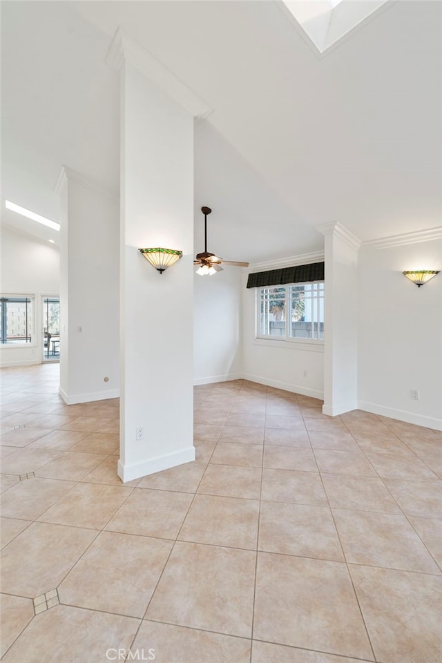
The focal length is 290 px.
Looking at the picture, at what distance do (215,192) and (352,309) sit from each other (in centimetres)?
248

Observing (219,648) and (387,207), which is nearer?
(219,648)

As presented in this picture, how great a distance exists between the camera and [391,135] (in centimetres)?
243

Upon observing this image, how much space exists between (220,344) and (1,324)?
19.2 feet

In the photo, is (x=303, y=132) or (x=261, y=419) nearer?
(x=303, y=132)

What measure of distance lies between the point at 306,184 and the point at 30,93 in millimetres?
3003

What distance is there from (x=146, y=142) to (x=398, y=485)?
351cm

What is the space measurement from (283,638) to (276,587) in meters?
0.24

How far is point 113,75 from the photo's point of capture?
2.65 m

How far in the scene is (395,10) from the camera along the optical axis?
5.77 ft

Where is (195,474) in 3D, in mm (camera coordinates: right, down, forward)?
(-216, 1228, 2518)

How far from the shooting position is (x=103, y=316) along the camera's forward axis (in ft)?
15.6

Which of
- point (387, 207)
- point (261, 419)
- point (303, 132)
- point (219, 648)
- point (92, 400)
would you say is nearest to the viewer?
point (219, 648)

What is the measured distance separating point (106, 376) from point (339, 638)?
4312 millimetres

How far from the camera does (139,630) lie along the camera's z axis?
1.26 m

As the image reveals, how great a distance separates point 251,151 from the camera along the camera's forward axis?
307 cm

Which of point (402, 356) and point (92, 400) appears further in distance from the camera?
point (92, 400)

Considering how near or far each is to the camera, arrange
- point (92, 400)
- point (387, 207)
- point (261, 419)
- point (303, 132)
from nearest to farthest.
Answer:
point (303, 132)
point (387, 207)
point (261, 419)
point (92, 400)

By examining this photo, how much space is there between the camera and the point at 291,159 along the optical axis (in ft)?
9.91

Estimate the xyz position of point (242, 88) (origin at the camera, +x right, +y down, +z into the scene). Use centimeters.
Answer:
(18, -203, 245)

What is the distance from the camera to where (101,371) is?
15.6ft

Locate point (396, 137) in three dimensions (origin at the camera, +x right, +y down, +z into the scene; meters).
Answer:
(1.46, -1.61, 2.44)

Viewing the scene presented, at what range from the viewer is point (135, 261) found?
8.06ft
